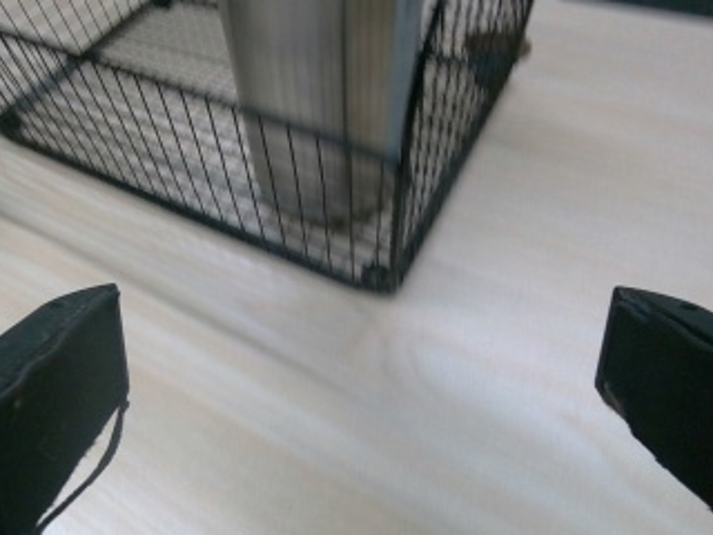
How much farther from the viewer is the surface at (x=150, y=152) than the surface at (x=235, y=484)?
108 mm.
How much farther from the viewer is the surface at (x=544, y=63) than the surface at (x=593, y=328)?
118 mm.
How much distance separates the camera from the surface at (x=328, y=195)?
254 mm.
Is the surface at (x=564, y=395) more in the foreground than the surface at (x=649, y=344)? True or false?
False.
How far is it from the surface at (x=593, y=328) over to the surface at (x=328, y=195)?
146 mm.
